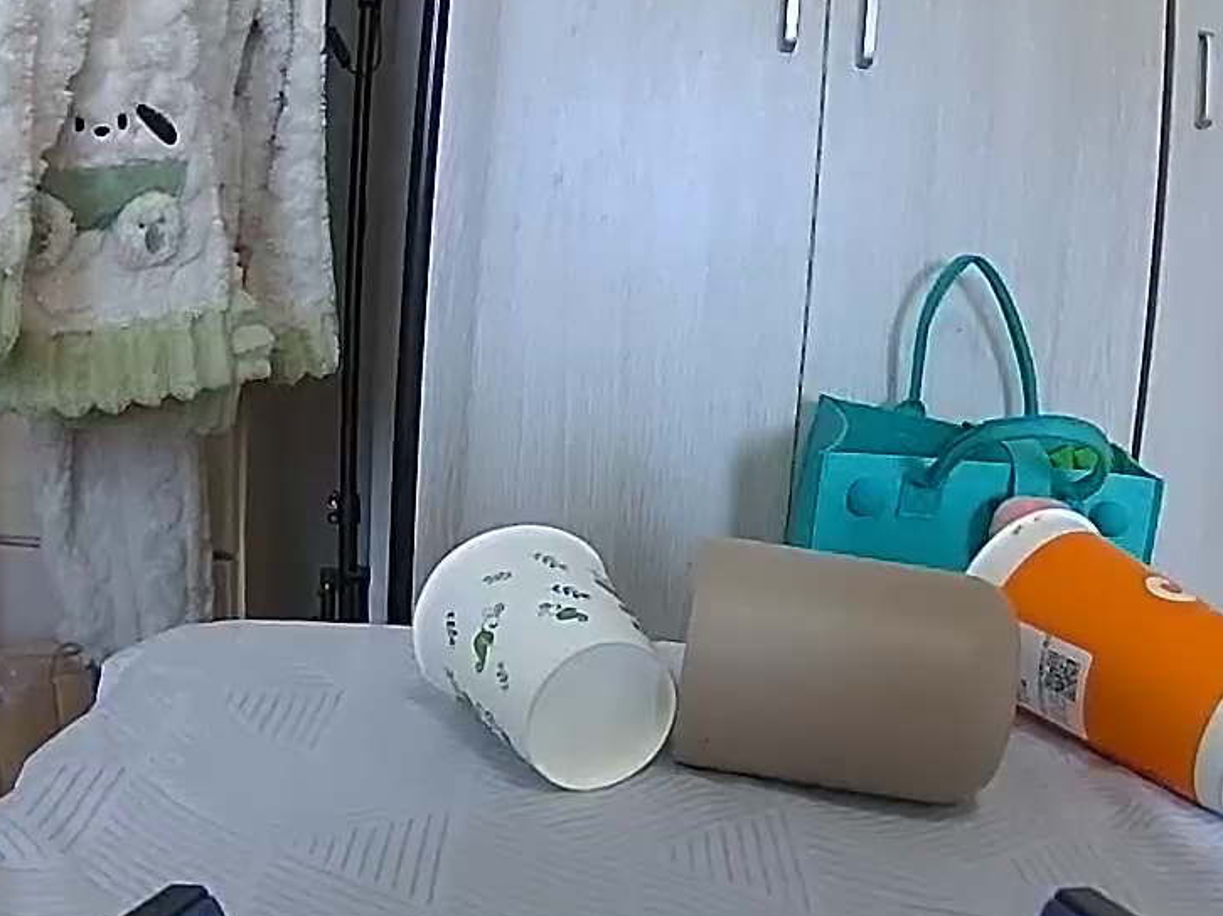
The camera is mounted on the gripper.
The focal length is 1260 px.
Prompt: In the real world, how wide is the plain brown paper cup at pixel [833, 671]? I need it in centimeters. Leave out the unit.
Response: 7.1

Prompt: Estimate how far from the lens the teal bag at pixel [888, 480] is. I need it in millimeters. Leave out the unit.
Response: 920

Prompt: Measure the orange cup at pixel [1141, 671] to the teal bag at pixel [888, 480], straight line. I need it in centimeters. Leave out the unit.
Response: 52.6

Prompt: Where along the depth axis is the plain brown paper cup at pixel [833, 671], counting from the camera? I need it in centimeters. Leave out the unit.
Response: 36.9

